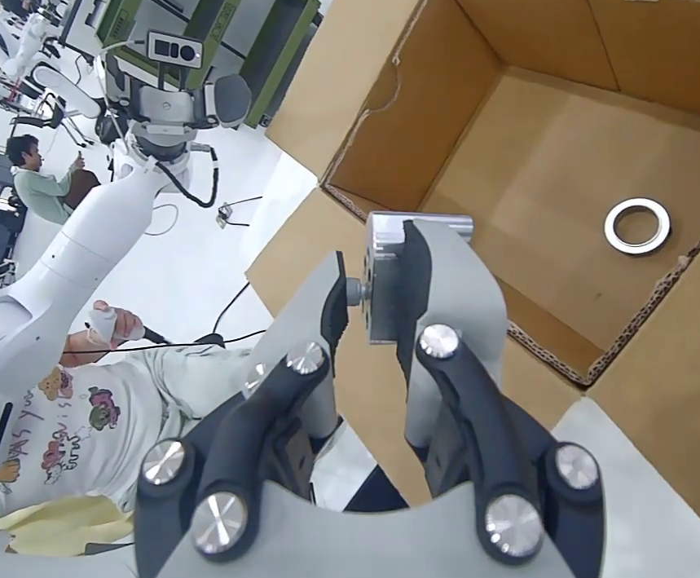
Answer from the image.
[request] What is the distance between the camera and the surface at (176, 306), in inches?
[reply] About 87.4 inches from the camera.
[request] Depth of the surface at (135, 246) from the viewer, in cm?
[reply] It's about 276.4 centimeters away.
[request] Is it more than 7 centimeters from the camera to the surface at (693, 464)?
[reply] Yep.
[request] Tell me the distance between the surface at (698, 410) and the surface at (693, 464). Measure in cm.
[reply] Approximately 2.4 centimeters.
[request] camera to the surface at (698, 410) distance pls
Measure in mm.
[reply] The depth is 161 millimeters.
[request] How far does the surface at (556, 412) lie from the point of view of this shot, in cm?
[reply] About 21.4 centimeters.
